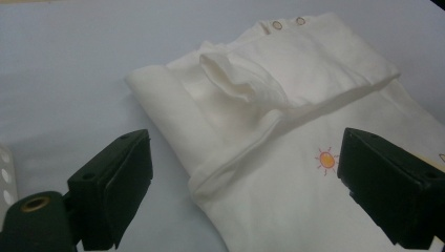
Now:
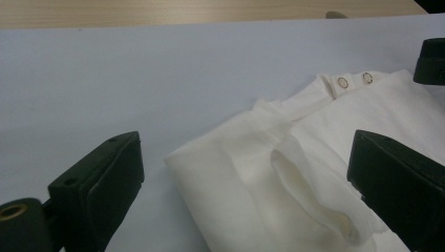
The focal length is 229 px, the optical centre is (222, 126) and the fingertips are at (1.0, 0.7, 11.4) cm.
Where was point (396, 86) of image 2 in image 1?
[324, 25]
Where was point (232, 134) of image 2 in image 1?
[183, 66]
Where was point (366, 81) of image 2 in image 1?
[299, 23]
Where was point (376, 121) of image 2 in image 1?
[302, 48]
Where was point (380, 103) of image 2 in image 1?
[310, 38]
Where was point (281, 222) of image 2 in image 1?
[224, 121]
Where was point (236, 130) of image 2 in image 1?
[185, 63]
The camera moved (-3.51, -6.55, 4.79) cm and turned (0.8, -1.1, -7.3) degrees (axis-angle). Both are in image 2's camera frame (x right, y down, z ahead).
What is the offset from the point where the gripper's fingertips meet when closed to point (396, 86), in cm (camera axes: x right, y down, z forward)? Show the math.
In image 1: (324, 25)
Lens distortion: small
Without the rotation = (324, 25) rotated by (-0.8, 1.1, 7.3) degrees = (341, 42)
Disparity in x = 341 - 396 = -55 px
Pixels from centre = 341 - 222 = 119 px
Depth = (focal length * move right - pixels from centre * move ahead) / disparity = (229 * (-3.51) - 119 * 4.79) / (-55) = (-803.79 - 570.01) / (-55) = -1373.8 / (-55) = 25.0 cm
Right of the camera ≈ 19.2 cm
Down from the camera ≈ -4.4 cm
From the fingertips = (right, down, depth) - fingertips = (19.2, -4.4, 25.0) - (1.0, 0.7, 11.4) = (18.2, -5.1, 13.6) cm
Would the fingertips close on that exact spot? no
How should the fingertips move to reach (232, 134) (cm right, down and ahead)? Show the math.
In image 1: (183, 66)
Lens distortion: small
Without the rotation = (183, 66) rotated by (-0.8, 1.1, 7.3) degrees = (195, 65)
Disparity in y = 65 - 134 = -69 px
Pixels from centre = 65 - 126 = -61 px
Depth = (focal length * move down - pixels from centre * move ahead) / disparity = (229 * (-6.55) - (-61) * 4.79) / (-69) = (-1499.95 - (-292.19)) / (-69) = -1207.76 / (-69) = 17.5 cm
Right of the camera = (x - centre x) * depth / focal length = (232 - 222) * 17.5 / 229 = 0.8 cm
Down from the camera = (y - centre y) * depth / focal length = (134 - 126) * 17.5 / 229 = 0.6 cm
From the fingertips = (right, down, depth) - fingertips = (0.8, 0.6, 17.5) - (1.0, 0.7, 11.4) = (-0.2, -0.1, 6.1) cm
Would the fingertips close on that exact spot? no
